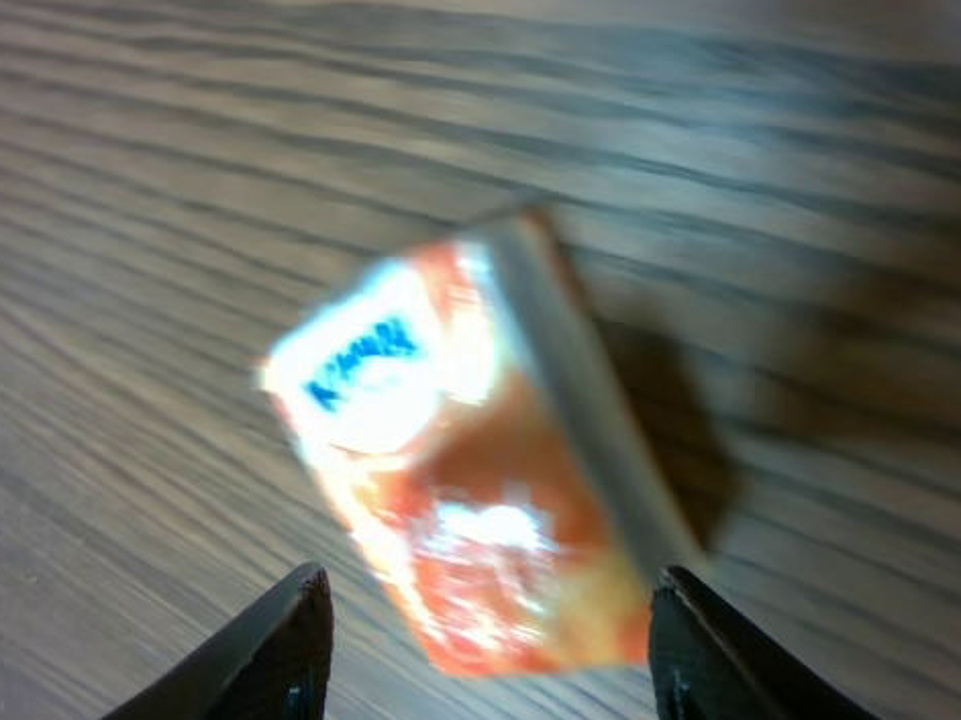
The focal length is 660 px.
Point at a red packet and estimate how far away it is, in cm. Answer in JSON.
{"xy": [441, 384], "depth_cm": 9.7}
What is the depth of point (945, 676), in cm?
11.0
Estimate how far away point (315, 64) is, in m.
0.120
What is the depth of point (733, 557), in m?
0.119
